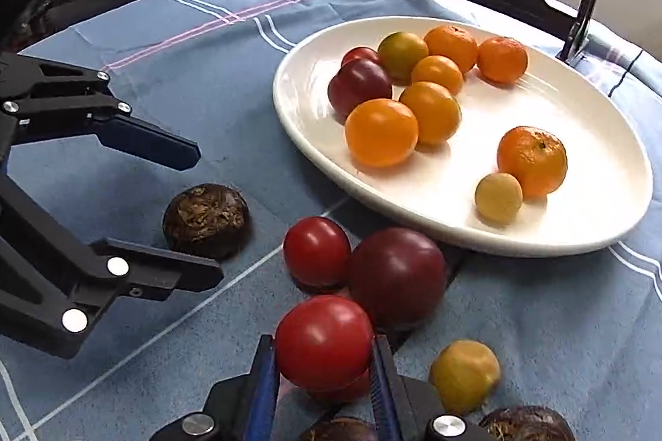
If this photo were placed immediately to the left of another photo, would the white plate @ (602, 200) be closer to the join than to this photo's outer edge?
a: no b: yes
b: yes
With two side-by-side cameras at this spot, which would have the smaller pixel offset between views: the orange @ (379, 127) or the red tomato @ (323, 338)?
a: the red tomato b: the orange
b: the orange
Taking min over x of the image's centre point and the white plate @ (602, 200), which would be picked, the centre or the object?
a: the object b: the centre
b: the centre
